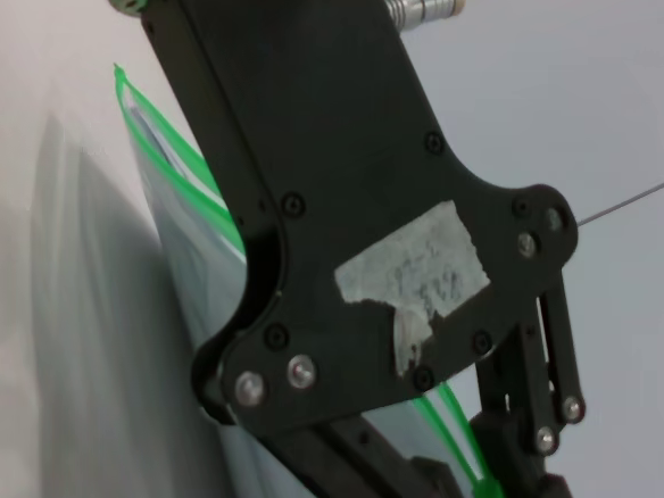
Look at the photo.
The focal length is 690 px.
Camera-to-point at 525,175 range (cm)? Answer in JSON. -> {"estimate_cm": 57.4}
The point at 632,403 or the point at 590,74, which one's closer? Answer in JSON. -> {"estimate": "point at 632,403"}
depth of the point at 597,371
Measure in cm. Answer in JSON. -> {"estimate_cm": 47.5}
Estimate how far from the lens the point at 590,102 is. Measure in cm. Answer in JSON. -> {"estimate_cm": 58.6}
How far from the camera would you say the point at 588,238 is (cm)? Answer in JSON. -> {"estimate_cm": 52.7}
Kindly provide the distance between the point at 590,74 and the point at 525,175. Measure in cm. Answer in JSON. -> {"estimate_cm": 11.3}
